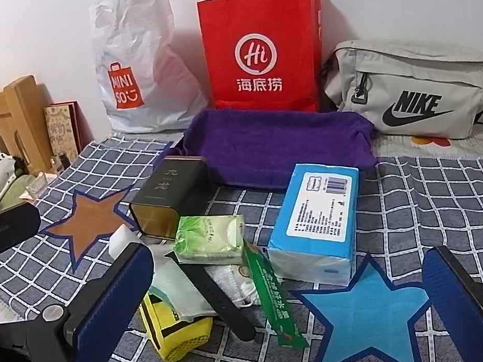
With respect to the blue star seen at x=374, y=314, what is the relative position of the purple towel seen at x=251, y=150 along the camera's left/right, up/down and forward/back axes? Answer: left: 0.16 m, up: 0.18 m and forward: 0.30 m
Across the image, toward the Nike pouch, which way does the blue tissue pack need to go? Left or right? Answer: right
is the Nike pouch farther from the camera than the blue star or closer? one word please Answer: farther
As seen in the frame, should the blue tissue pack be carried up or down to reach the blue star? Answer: down
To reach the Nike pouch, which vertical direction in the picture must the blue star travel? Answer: up
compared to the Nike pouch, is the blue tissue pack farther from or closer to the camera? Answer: closer
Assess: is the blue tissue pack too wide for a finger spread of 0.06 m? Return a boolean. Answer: true
